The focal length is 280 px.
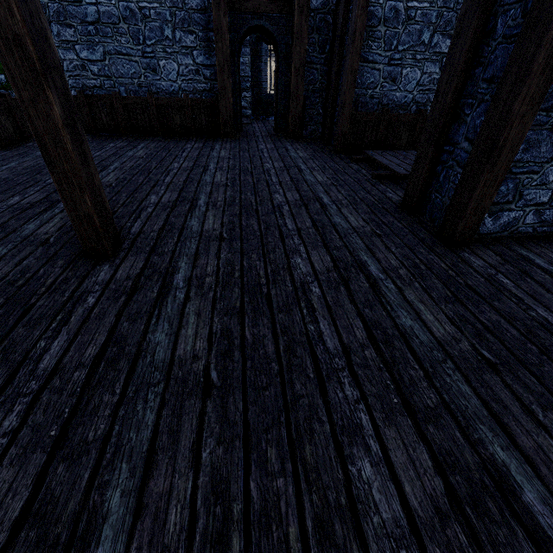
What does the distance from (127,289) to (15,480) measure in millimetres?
1483

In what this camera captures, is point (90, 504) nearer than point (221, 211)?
Yes

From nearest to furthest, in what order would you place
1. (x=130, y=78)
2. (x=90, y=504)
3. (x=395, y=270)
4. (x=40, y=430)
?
(x=90, y=504) → (x=40, y=430) → (x=395, y=270) → (x=130, y=78)

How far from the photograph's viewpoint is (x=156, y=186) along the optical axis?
4.85 m

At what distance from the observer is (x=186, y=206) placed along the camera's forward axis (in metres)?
4.14

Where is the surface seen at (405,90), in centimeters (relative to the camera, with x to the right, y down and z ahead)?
(321, -462, 686)

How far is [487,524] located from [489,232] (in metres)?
3.40

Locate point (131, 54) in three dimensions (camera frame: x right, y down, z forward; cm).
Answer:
(-389, -596, 744)

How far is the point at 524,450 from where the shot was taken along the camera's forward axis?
154 cm

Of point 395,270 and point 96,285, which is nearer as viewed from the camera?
point 96,285

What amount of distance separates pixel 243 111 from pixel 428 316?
41.1 ft

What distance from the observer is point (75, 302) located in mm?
2381

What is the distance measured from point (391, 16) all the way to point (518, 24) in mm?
4712

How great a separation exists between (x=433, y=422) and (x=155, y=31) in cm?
1003

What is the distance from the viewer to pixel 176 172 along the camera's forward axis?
5.60 m

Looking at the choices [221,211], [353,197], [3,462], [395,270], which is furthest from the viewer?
[353,197]

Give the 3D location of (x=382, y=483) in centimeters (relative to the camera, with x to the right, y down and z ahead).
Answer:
(53, 104, 139)

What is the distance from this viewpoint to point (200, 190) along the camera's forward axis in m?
4.74

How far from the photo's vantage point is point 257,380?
183cm

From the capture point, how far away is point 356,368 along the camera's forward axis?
193 centimetres

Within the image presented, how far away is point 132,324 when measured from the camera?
7.22ft

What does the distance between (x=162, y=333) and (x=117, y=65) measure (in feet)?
29.2

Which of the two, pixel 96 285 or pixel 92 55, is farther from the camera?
pixel 92 55
